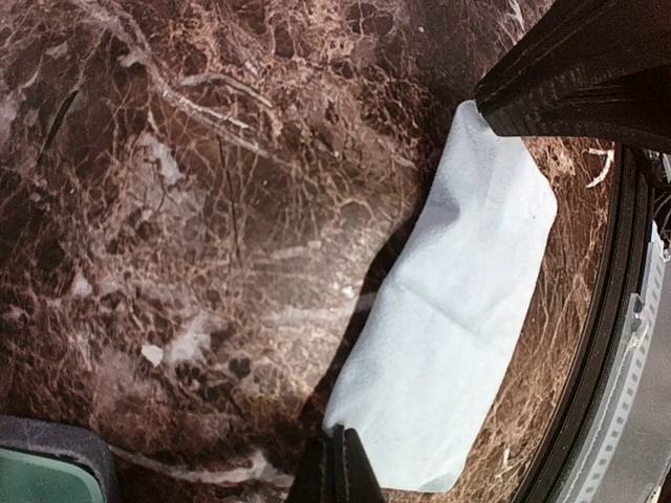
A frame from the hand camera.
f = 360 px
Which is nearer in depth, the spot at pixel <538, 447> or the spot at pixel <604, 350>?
the spot at pixel <538, 447>
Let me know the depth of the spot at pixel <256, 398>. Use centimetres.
9.0 centimetres
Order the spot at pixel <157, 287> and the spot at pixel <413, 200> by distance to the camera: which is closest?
the spot at pixel <157, 287>
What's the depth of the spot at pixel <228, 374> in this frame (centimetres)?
8.8 centimetres
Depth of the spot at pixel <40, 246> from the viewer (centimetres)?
7.0 centimetres
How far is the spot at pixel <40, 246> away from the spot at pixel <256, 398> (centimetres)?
6.9 centimetres
